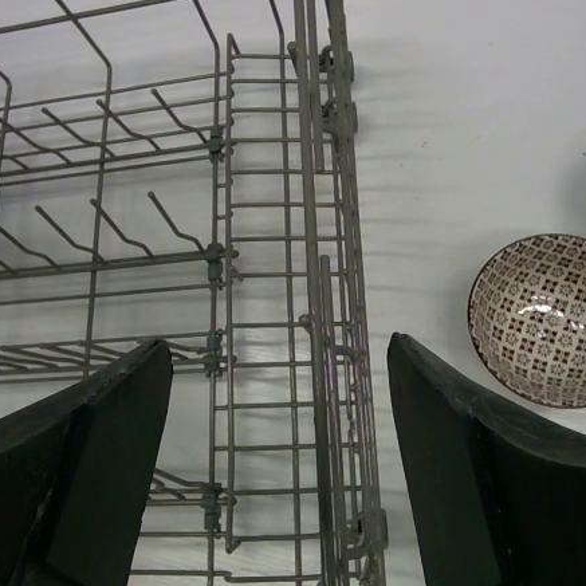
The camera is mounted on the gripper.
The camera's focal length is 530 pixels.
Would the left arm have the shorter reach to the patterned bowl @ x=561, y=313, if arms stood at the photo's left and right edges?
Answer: No.
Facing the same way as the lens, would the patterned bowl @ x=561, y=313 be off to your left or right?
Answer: Right.
